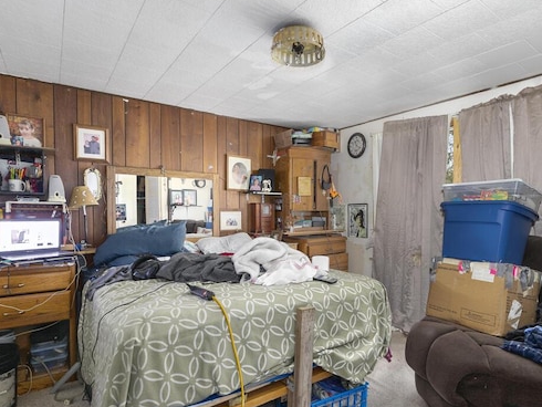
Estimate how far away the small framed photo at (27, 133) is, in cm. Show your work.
Edges: (10, 130), (43, 130)
True size: about 27.9 cm
Size in the image = 43 - 10 = 33 px
Focal length: about 330 px
Depth = focal length * true size / size in the image = 330 * 27.9 / 33 = 279.0 cm
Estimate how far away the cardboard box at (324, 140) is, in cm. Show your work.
Edges: (311, 140), (339, 140)
True size: about 34.5 cm
Size in the image = 339 - 311 = 28 px
Depth = focal length * true size / size in the image = 330 * 34.5 / 28 = 406.6 cm
